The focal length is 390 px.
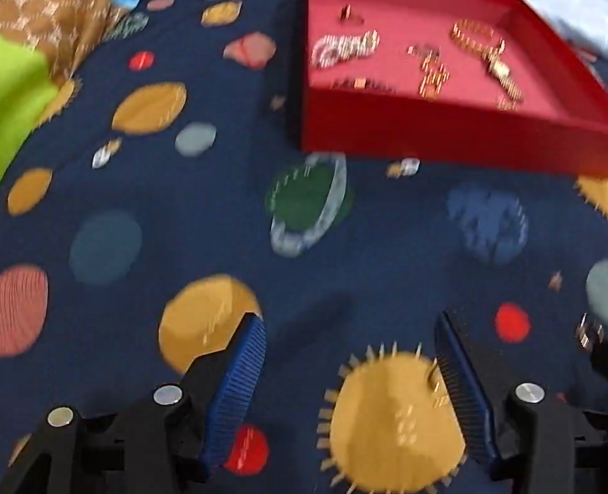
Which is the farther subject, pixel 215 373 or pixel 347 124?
pixel 347 124

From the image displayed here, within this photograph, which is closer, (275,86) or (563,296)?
(563,296)

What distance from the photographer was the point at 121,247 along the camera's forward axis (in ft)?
0.592

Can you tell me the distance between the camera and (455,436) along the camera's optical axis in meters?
0.147

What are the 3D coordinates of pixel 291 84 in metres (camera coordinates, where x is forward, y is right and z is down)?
(0.256, -0.010, -0.113)

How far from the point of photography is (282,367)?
0.159 metres

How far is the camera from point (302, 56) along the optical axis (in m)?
0.278

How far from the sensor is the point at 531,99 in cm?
28.1

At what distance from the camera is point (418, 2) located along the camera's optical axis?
34.0cm

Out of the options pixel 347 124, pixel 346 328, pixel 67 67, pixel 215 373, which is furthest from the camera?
pixel 67 67

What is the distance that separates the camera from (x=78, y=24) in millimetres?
264

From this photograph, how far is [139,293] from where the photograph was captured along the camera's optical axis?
0.554 ft

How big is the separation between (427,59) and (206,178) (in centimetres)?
21.8

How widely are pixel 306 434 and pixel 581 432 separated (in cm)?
10.7

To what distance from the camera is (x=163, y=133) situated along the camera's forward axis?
224 millimetres

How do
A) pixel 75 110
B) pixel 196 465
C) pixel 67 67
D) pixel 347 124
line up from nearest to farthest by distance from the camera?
pixel 196 465 → pixel 347 124 → pixel 75 110 → pixel 67 67

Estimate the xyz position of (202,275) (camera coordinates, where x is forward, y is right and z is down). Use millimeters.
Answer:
(177, -47, 14)

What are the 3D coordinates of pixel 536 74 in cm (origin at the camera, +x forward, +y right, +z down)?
(30.9, 23.0, -17.1)

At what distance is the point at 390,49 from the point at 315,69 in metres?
0.082

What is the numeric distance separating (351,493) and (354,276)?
0.099 m

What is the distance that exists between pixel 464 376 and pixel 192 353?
112mm

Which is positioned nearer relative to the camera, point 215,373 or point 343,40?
point 215,373

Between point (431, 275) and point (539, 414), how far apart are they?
12.4 centimetres
